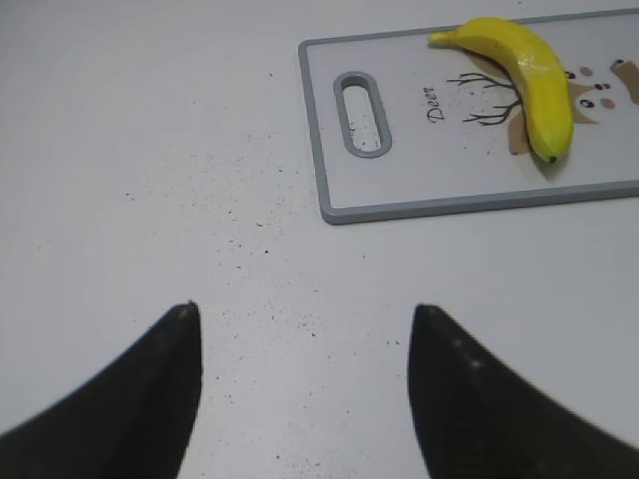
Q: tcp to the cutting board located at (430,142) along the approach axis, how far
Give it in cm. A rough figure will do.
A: 33 centimetres
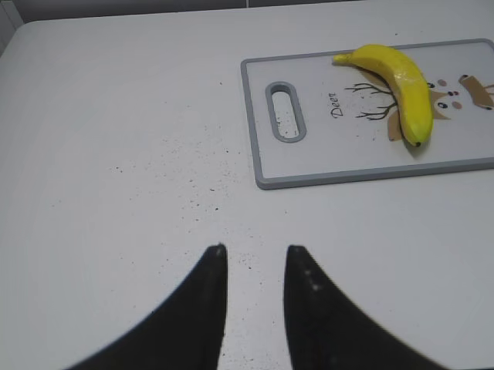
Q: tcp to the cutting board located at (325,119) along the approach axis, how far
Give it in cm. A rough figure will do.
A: 35 centimetres
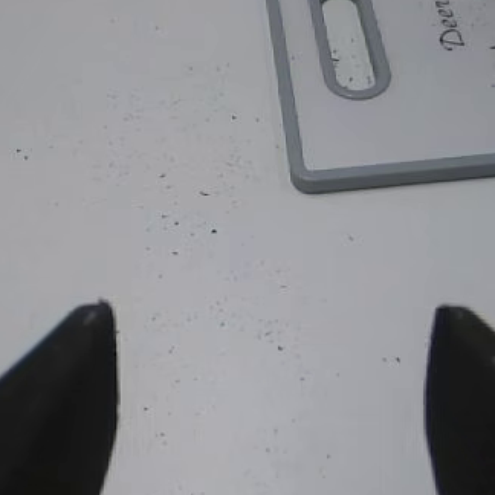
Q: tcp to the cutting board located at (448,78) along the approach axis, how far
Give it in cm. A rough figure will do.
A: 33 centimetres
